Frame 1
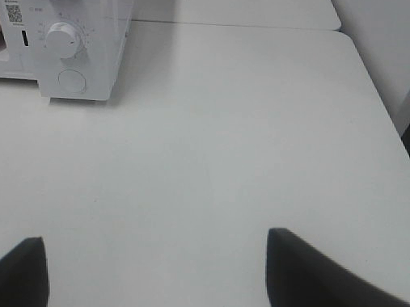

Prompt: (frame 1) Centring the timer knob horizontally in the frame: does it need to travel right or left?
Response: right

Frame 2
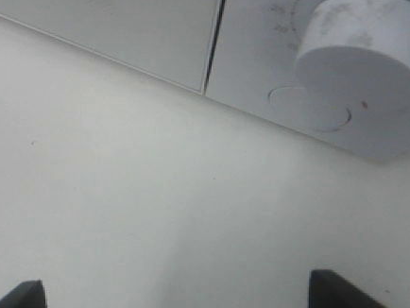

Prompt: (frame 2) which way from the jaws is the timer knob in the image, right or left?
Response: right

